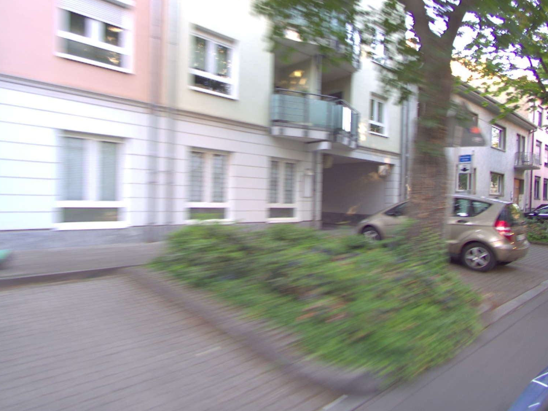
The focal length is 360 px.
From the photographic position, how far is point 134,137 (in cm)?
819

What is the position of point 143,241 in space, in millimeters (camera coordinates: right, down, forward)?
(-3070, 801, 8336)

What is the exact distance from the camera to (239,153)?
33.8 ft

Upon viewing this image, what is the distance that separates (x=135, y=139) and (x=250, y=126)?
11.4 ft

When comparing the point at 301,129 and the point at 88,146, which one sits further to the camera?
the point at 301,129

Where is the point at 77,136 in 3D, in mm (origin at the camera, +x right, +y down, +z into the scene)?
(-4238, -1425, 7546)

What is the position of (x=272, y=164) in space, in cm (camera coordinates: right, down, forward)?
(-5, -125, 1149)

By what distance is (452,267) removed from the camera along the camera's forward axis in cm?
800

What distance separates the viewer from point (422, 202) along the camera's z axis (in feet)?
15.9

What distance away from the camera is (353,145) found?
1327 centimetres

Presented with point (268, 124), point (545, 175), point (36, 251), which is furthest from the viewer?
point (545, 175)

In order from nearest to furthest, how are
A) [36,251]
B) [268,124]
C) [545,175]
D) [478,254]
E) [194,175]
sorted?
[36,251] < [478,254] < [194,175] < [268,124] < [545,175]

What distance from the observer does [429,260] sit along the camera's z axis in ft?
28.6

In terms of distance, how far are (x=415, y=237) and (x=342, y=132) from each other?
7733 mm

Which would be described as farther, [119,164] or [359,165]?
[359,165]

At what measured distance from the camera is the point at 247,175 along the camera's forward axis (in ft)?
34.6

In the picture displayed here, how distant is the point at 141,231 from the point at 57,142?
2551mm

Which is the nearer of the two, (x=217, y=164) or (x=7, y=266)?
(x=7, y=266)

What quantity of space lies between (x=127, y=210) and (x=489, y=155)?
77.9 ft

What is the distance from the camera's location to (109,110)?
7800 millimetres

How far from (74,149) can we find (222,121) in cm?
382

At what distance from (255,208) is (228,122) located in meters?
2.53

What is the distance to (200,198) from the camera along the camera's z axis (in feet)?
31.9
